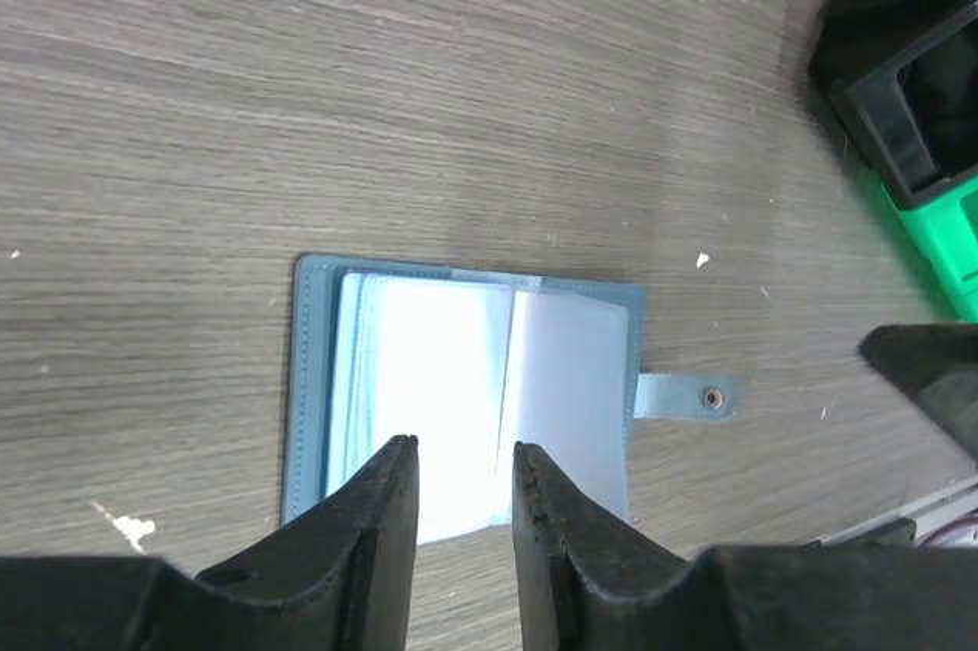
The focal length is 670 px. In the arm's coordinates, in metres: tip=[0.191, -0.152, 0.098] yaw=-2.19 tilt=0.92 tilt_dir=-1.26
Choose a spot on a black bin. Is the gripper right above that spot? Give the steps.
Black bin: pixel (957, 88)
Going straight down, the gripper lands at: (300, 390)
Error right in the image ≈ 0.397 m
Error up in the image ≈ 0.141 m
Image right, in the arm's axes = (cos(yaw), sin(yaw)) = (cos(-2.19), sin(-2.19)) = (-0.580, -0.814)
Image up, in the arm's axes = (-sin(yaw), cos(yaw)) = (0.814, -0.580)
Move = error right * image right + error up * image up = 0.397 * (-0.580, -0.814) + 0.141 * (0.814, -0.580) = (-0.115, -0.405) m
Goal = tip + move = (0.191, -0.152) + (-0.115, -0.405) = (0.076, -0.557) m
Distance to move = sqrt((-0.115)^2 + (-0.405)^2) = 0.421 m
Lined up (within 0.02 m)? 0.421 >= 0.02, so no
